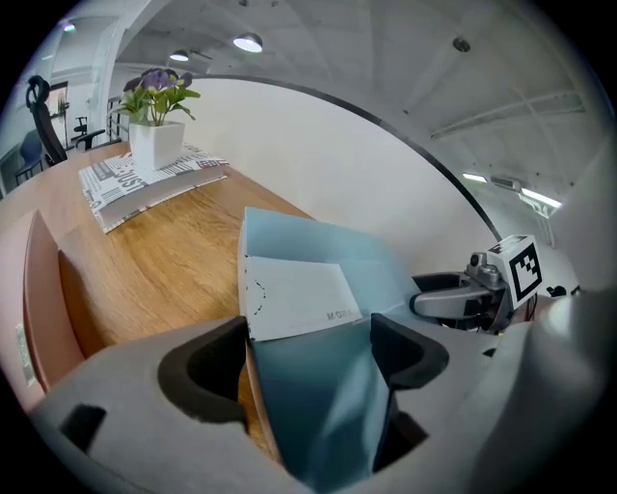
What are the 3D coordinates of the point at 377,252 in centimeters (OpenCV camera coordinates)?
(8.5, 1.0, 16.7)

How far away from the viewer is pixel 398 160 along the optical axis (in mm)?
209

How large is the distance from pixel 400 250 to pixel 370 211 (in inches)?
4.35

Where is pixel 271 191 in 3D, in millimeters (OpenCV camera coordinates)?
(-86, -126, 328)

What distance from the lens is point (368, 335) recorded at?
0.098 m

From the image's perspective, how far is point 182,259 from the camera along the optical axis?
0.129 metres

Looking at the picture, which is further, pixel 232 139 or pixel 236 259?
pixel 232 139

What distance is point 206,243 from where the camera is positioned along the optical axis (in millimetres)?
157

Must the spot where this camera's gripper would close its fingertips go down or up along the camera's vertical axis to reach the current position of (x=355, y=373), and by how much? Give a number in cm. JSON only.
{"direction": "down", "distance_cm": 3.5}

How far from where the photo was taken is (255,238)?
11.2cm

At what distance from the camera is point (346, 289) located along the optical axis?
115 millimetres

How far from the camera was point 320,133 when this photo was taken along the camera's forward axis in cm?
23.2

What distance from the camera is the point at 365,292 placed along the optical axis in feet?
0.394

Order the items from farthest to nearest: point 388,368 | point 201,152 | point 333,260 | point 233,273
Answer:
point 201,152, point 233,273, point 333,260, point 388,368

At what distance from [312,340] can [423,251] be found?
311 millimetres

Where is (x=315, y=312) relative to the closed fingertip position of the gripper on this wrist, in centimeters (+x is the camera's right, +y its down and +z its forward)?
(-0.2, -0.6, -1.4)

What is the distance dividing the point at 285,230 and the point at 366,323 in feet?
0.343

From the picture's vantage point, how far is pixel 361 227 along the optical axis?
0.297 meters

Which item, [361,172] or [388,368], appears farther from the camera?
[361,172]

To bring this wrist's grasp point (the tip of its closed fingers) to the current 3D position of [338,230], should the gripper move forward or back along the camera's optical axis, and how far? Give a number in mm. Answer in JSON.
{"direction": "forward", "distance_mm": 50}

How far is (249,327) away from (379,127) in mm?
314

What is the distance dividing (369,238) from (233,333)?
0.178 metres

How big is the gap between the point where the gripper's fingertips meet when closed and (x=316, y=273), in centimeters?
3.0

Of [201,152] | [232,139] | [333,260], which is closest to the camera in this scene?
[333,260]

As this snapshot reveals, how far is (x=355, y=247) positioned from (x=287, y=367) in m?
0.125

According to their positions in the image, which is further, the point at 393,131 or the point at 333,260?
the point at 393,131

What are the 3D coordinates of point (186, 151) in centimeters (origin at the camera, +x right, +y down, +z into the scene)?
(-25.1, -19.2, 21.8)
